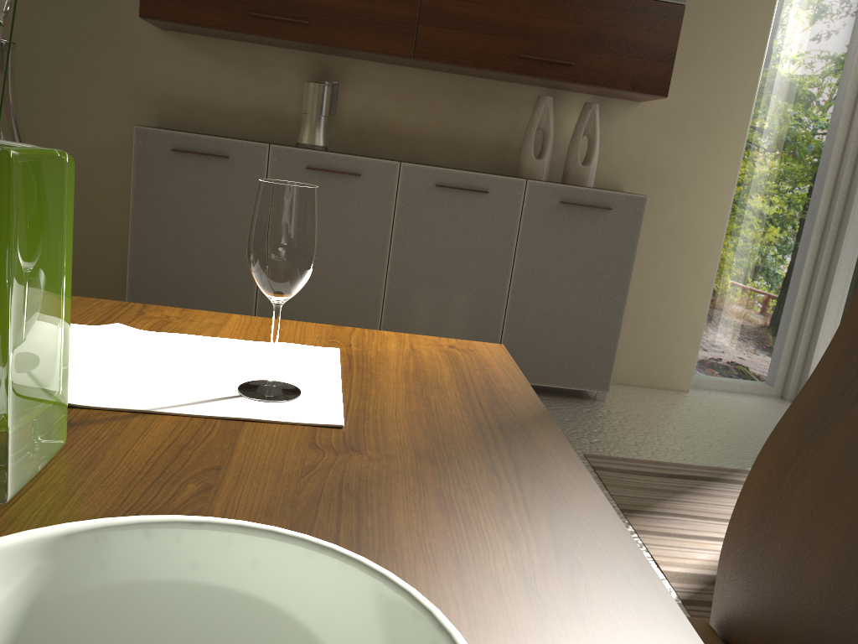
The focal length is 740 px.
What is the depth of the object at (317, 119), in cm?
340.6
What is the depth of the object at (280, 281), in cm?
80.6
